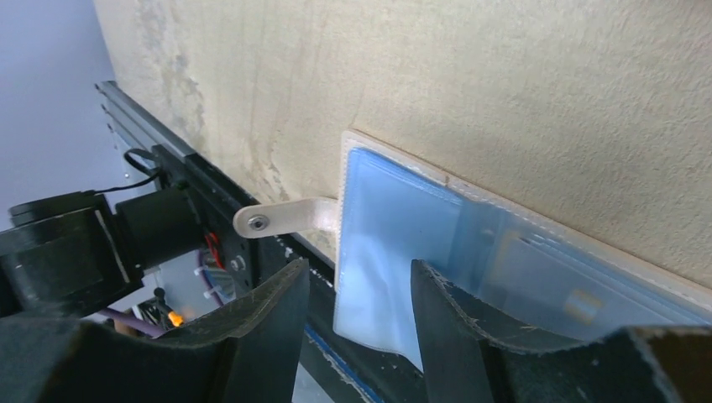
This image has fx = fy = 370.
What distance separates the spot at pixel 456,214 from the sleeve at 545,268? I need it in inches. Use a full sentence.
A string stretched from the spot at pixel 456,214 to the sleeve at 545,268 would measure 1.3 inches.
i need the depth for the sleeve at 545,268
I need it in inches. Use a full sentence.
The sleeve at 545,268 appears at a camera distance of 4.5 inches.
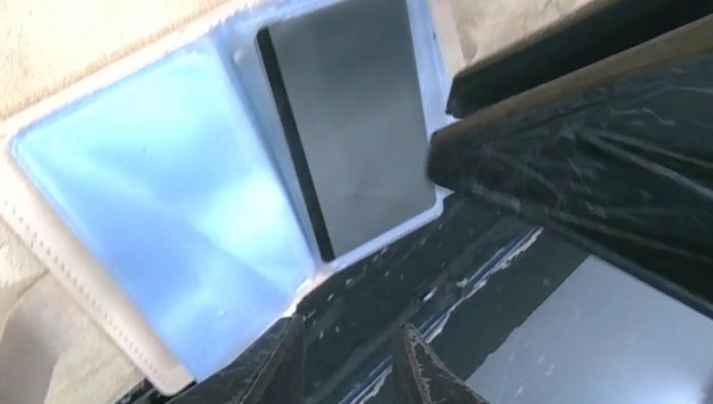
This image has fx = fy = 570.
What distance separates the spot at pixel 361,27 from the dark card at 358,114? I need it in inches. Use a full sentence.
A string stretched from the spot at pixel 361,27 to the dark card at 358,114 would measure 1.1 inches.
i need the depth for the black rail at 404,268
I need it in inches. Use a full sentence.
The black rail at 404,268 appears at a camera distance of 9.6 inches.
